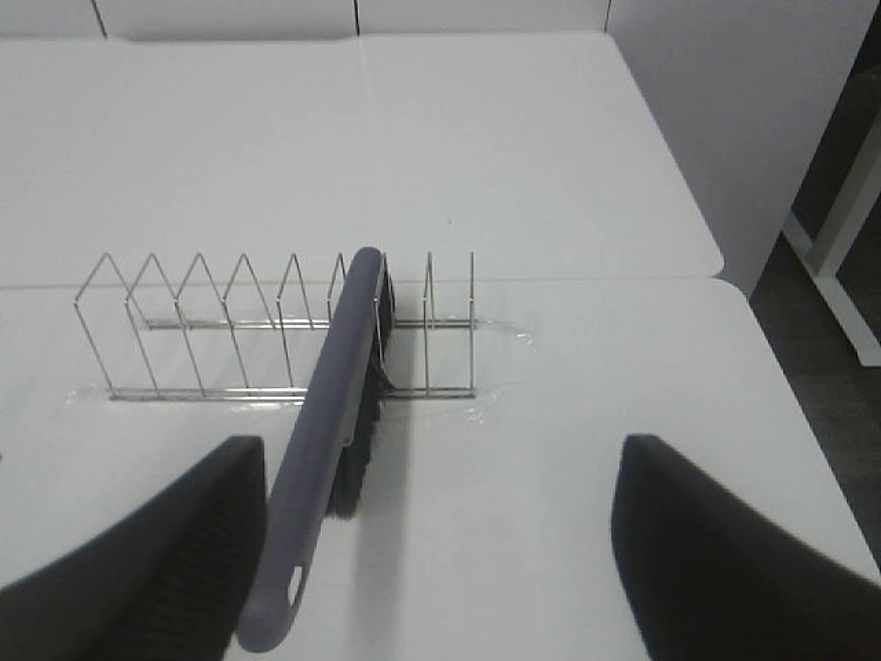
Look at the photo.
<question>How far do I need to slide sideways to line up with the brush @ (x=332, y=441) in cm?</question>
<answer>Looks like 5.6 centimetres left.</answer>
<question>So how far away from us is the brush @ (x=332, y=441) in this picture in cm?</question>
<answer>Approximately 38.7 centimetres.</answer>
